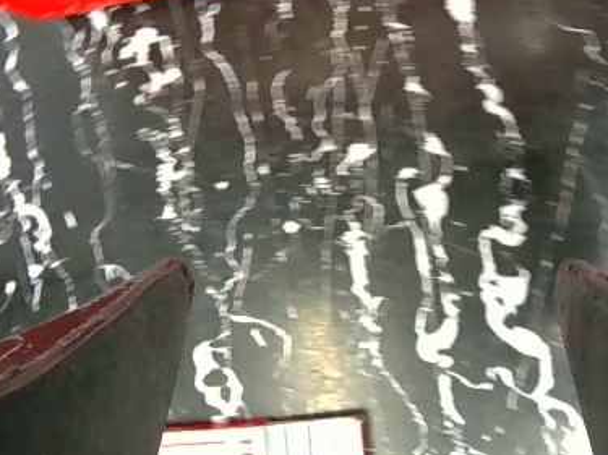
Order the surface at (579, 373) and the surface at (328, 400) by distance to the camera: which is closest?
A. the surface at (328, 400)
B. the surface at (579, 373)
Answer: B.
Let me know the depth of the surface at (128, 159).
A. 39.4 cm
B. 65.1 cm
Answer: A.
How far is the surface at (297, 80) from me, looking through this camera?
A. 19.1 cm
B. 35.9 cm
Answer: B.
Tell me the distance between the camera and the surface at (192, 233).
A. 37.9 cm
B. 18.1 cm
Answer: A.
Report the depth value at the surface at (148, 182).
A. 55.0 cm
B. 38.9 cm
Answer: B.
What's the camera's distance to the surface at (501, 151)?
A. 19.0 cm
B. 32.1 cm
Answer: B.
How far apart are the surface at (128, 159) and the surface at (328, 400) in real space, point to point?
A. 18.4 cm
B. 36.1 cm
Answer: A.
